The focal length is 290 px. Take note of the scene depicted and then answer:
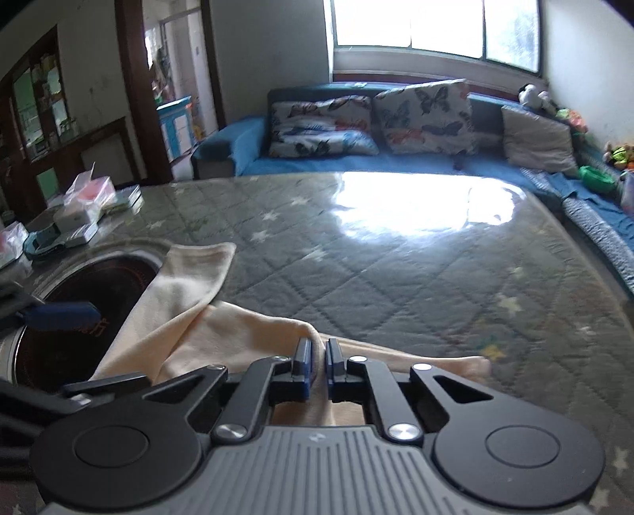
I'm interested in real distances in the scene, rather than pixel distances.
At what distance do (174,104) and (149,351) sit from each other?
3.450 meters

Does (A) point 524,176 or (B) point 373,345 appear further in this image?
(A) point 524,176

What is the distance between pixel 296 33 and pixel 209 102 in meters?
2.992

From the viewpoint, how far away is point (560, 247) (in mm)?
279

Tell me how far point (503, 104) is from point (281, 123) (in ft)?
4.963

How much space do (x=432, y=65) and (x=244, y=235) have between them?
258.0 centimetres

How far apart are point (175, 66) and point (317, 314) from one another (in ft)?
15.279

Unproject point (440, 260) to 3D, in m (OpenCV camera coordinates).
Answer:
(0.124, -0.014, 0.277)

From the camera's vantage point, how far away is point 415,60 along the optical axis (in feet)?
6.262

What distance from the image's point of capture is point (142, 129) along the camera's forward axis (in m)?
1.968

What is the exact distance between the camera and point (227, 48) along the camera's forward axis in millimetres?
1534

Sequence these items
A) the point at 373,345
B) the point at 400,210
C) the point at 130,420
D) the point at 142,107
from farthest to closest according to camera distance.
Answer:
the point at 142,107 > the point at 400,210 > the point at 373,345 > the point at 130,420

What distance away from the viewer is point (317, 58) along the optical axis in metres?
1.579

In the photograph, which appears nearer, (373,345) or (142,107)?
(373,345)

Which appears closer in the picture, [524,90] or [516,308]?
[516,308]

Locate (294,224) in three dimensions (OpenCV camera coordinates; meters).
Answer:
(-0.027, -0.059, 0.347)

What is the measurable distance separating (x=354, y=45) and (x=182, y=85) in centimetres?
282.9

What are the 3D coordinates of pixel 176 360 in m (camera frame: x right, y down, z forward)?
(-0.097, 0.060, 0.181)

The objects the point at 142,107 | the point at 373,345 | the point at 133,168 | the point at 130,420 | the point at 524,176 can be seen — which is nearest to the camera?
the point at 130,420

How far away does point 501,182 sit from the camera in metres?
0.425

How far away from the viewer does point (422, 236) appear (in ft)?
1.020

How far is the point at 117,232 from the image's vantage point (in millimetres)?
386

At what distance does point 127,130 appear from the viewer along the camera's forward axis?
1.955m
